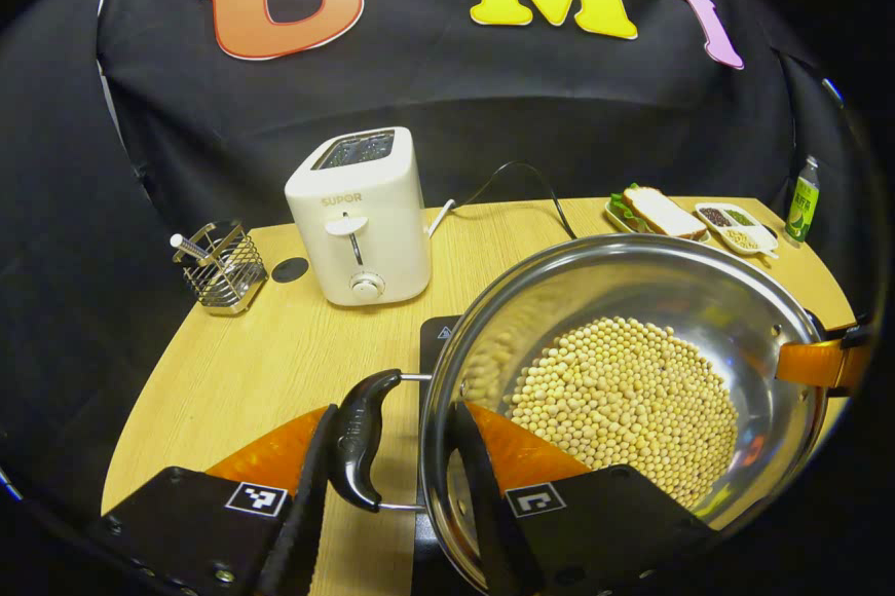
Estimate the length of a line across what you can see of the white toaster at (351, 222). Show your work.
True size ≈ 11.4 cm
Edge pixels: (300, 234), (423, 207)
Size in the image = √((423 - 300)² + (234 - 207)²) = 126 px
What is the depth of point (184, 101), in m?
0.41
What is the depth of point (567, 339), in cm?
19.4
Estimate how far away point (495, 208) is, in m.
0.48
